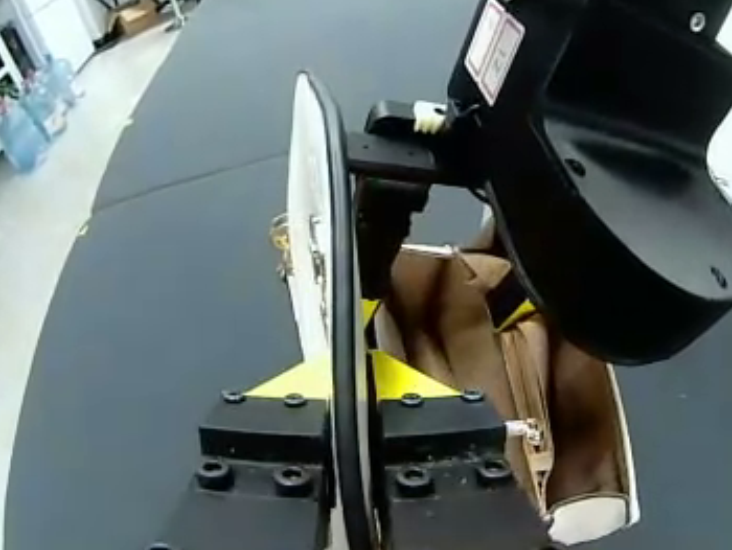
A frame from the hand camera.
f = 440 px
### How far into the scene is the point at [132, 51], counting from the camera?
approx. 3.55 m

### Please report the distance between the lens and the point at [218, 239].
approx. 0.43 m

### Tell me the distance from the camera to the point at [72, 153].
approx. 2.42 m

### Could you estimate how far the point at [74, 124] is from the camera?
approx. 2.73 m

